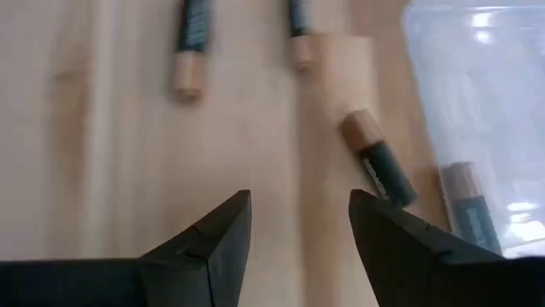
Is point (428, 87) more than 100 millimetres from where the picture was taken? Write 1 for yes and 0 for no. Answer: 1
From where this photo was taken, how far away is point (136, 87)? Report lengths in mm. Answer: 123 millimetres
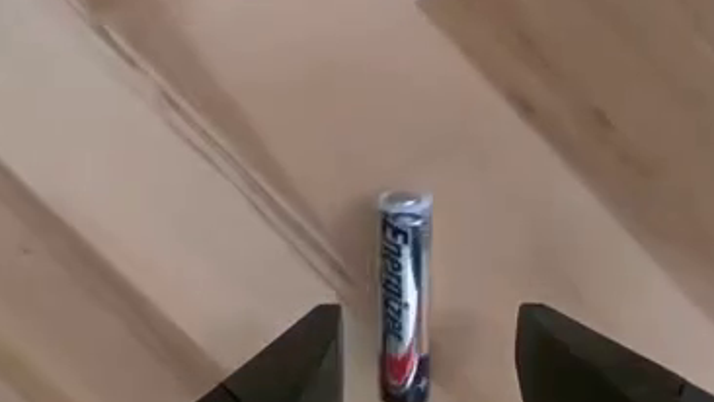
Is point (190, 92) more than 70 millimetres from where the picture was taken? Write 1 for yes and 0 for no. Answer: 1
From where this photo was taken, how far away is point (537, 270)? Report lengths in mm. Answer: 117 millimetres
